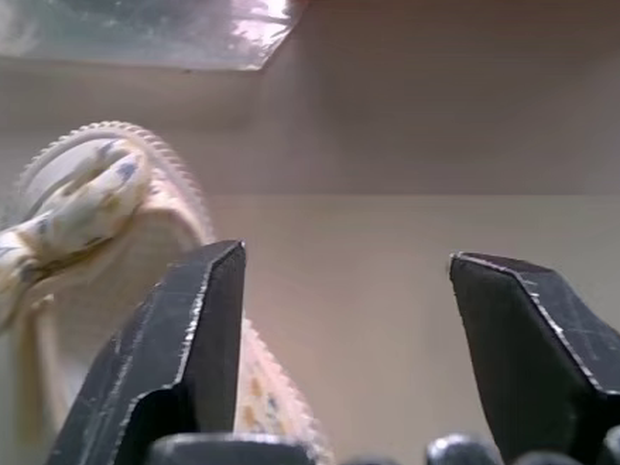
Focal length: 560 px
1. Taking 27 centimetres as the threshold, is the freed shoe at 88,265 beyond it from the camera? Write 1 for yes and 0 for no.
0
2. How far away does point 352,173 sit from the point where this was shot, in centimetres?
Approximately 22.1 centimetres.
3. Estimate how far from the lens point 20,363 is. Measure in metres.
Approximately 0.162 metres.
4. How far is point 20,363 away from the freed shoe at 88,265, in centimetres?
Approximately 4.1 centimetres.
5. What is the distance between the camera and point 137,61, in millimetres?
Approximately 285 millimetres.
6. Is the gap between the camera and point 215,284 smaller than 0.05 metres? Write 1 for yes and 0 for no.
0
